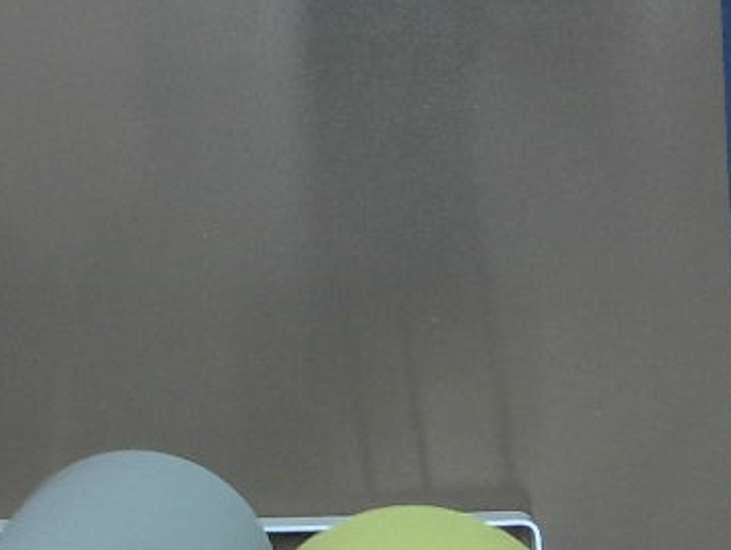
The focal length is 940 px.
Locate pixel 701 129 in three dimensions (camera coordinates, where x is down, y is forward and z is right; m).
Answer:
(-0.050, 0.327, 0.116)

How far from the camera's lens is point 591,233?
32.7 cm

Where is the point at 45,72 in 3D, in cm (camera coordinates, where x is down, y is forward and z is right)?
(-7.4, 33.7, -11.7)

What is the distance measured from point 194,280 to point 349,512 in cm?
9.6

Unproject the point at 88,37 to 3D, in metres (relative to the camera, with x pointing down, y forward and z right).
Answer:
(-0.086, 0.337, -0.101)

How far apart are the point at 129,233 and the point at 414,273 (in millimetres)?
102

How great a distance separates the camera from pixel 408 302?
0.33m

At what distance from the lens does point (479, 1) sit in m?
0.33

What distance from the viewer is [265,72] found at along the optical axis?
13.14 inches

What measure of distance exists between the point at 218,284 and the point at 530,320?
0.11 metres

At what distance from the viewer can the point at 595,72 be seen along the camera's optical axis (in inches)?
12.96

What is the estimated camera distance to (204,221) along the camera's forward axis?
1.090ft

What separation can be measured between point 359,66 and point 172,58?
0.07m

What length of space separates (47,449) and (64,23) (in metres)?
0.15

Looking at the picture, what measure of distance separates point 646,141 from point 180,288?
0.17 m

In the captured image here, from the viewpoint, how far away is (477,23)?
1.088 feet

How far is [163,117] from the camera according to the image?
33.4cm

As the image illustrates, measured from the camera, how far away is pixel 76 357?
0.33 m
